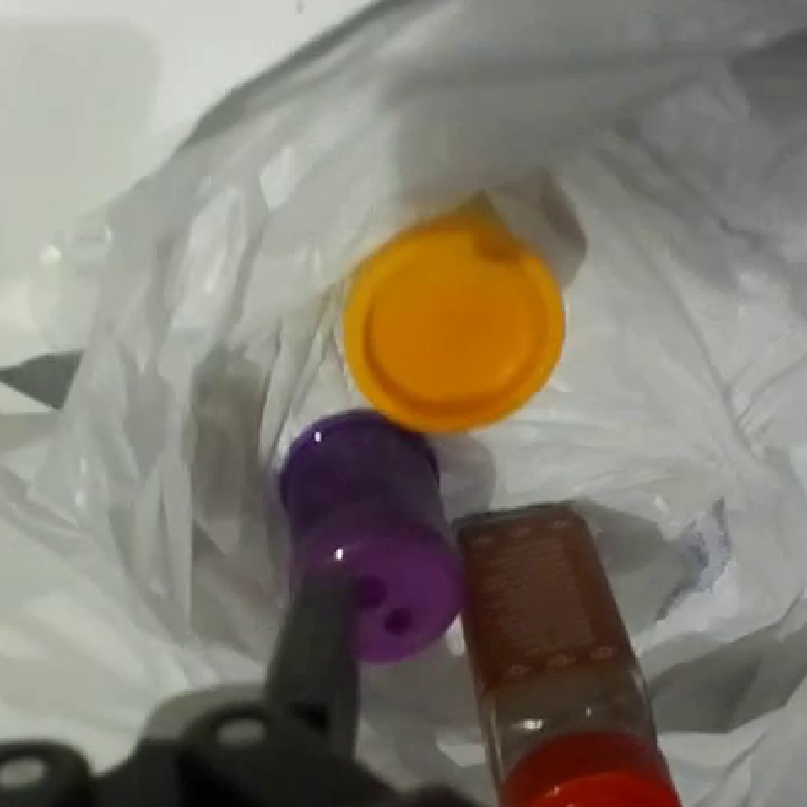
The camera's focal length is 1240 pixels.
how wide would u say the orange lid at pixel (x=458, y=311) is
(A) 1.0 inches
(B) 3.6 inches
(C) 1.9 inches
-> (C)
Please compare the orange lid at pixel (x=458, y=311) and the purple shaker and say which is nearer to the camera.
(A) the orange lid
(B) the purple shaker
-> (A)
